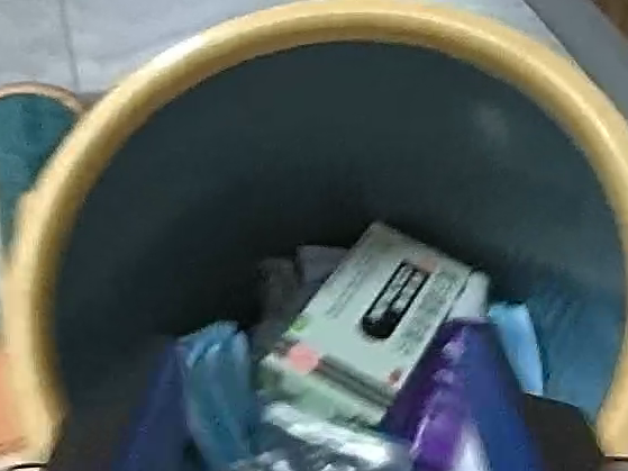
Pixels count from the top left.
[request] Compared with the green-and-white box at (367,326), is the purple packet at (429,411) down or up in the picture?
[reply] down
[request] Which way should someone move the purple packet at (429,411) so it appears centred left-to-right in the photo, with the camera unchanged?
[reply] left
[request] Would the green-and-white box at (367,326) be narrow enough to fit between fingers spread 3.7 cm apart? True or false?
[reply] false
